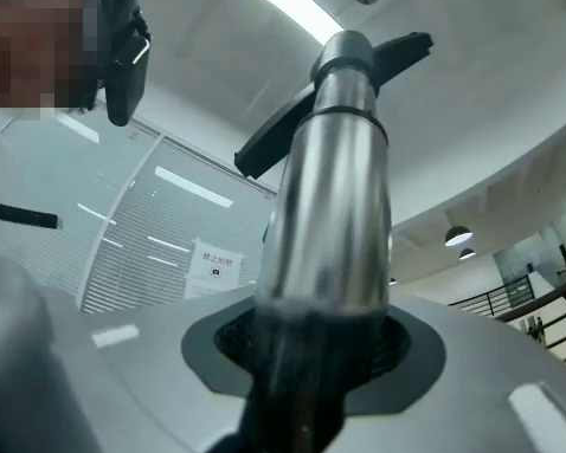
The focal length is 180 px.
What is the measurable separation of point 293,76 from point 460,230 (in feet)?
10.98

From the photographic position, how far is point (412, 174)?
1564mm

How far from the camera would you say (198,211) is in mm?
1143

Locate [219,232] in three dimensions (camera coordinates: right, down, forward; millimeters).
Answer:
(-421, 44, 1184)

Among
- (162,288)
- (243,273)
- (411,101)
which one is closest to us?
(162,288)

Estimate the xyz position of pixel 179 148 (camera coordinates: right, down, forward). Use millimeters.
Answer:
(-788, -546, 1177)

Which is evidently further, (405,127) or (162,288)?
(405,127)

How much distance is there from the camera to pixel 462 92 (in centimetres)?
102.1

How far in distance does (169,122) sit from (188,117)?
189 millimetres

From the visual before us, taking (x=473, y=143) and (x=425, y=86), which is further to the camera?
(x=425, y=86)

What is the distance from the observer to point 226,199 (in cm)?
130.1

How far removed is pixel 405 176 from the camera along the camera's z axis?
1639 millimetres

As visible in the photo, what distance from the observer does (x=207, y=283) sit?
1.03 m

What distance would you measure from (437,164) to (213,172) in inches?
83.54

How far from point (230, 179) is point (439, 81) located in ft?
8.91

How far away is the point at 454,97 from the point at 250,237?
2.68 meters

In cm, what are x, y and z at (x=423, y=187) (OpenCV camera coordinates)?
(143.0, -36.5, 143.5)

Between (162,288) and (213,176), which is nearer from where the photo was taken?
(162,288)

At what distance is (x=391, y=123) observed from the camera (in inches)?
73.01

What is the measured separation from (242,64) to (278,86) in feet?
1.60

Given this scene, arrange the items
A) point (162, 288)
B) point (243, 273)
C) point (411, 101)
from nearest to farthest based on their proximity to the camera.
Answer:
point (162, 288)
point (243, 273)
point (411, 101)

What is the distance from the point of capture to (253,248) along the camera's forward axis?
50.80 inches

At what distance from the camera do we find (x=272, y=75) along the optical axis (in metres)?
1.55
